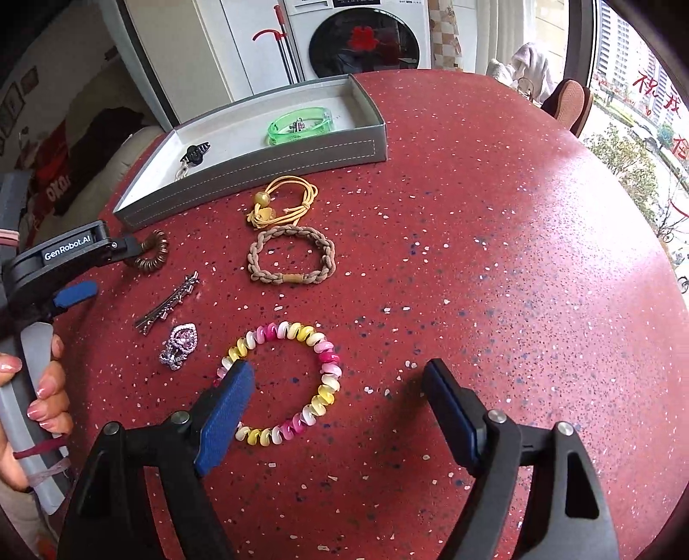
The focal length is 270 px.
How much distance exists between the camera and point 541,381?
105 millimetres

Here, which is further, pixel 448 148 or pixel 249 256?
pixel 448 148

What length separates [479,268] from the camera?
14.4 cm

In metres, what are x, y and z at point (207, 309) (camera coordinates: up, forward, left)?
(-0.010, 0.162, 0.086)

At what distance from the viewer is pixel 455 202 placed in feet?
0.567

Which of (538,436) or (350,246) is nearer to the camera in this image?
(538,436)

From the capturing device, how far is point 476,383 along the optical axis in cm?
11.4

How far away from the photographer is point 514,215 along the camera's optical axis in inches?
6.31

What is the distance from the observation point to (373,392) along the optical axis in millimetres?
122

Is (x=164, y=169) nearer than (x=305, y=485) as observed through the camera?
No

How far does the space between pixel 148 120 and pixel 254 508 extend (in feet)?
5.102

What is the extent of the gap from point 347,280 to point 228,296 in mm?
78

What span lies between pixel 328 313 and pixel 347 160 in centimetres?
13.6

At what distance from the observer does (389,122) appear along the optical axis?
0.246 meters

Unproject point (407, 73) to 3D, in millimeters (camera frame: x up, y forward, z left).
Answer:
(416, 356, -132)

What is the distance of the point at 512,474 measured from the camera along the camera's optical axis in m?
0.044

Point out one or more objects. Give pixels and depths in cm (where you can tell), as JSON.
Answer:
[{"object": "pink-yellow coil", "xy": [287, 381], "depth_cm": 13.1}, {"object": "braided tie", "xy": [291, 261]}]

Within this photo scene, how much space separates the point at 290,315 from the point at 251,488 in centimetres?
10.0
